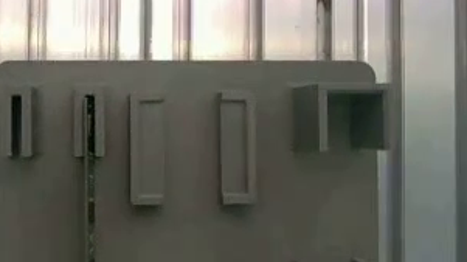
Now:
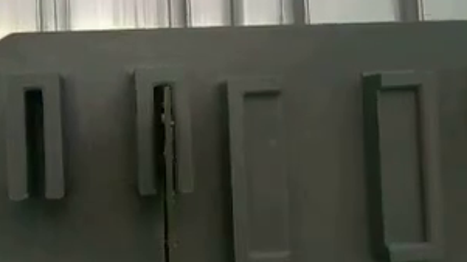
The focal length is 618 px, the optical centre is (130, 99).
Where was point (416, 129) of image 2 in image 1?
[246, 129]
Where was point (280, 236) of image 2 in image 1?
[159, 187]
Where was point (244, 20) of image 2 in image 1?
[151, 58]
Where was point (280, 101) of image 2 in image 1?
[164, 108]
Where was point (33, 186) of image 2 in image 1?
[16, 149]
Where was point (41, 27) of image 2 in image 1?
[28, 56]
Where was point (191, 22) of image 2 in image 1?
[119, 58]
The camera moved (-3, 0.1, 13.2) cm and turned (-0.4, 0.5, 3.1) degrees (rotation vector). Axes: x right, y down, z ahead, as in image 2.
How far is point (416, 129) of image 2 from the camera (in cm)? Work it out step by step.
In image 1: (246, 129)
Lens distortion: small
Corrected for the turn = (246, 129) rotated by (0.4, -0.5, -3.1) degrees = (242, 118)
Disparity in x = 242 - 416 = -174 px
Pixels from centre = 242 - 130 = 112 px
Depth = (focal length × move right - pixels from centre × move ahead) / disparity = (618 × (-3) - 112 × 13.2) / (-174) = (-1854 - 1478.4) / (-174) = -3332.4 / (-174) = 19.2 cm
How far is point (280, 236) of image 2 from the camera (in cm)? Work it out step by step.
In image 1: (159, 187)
Lens distortion: small
Corrected for the turn = (159, 187) rotated by (0.4, -0.5, -3.1) degrees = (158, 181)
Disparity in x = 158 - 280 = -122 px
Pixels from centre = 158 - 130 = 28 px
Depth = (focal length × move right - pixels from centre × move ahead) / disparity = (618 × (-3) - 28 × 13.2) / (-122) = (-1854 - 369.6) / (-122) = -2223.6 / (-122) = 18.2 cm
